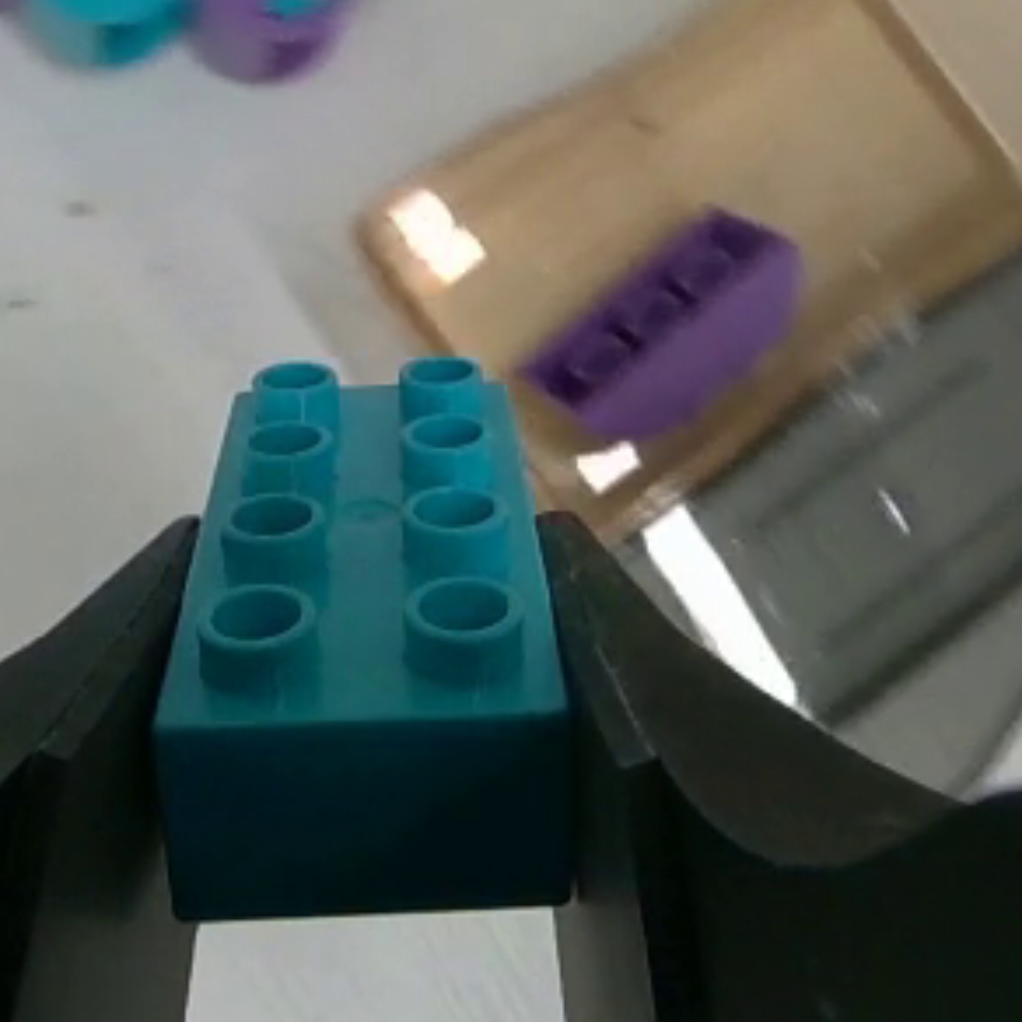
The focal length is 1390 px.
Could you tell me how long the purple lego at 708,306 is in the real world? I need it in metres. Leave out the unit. 0.060
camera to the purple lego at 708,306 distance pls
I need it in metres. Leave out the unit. 0.300
